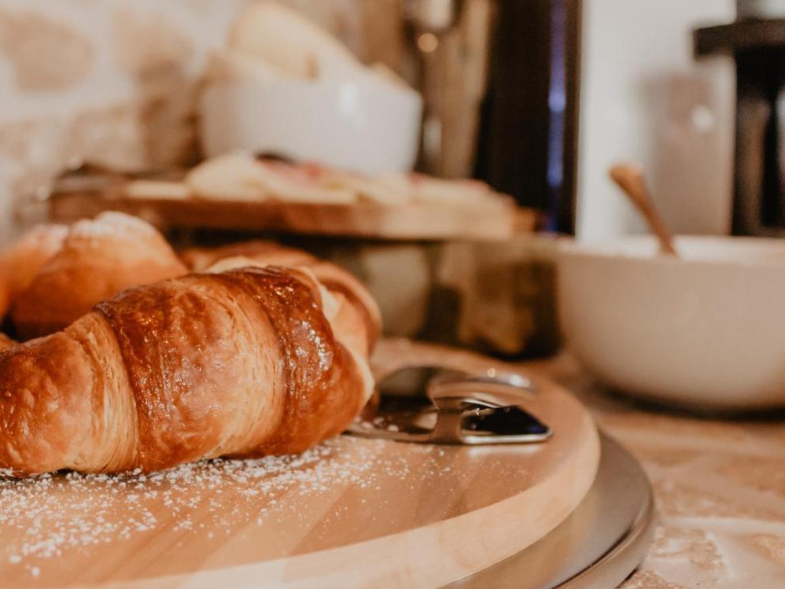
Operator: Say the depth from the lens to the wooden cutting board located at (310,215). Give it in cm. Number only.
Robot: 60.2
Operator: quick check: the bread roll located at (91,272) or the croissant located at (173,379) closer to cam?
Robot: croissant
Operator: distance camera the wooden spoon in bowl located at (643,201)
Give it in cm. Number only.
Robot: 58.0
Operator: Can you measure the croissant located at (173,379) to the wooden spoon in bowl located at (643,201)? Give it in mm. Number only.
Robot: 285
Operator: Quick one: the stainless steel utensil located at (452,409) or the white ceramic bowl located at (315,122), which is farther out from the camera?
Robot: white ceramic bowl
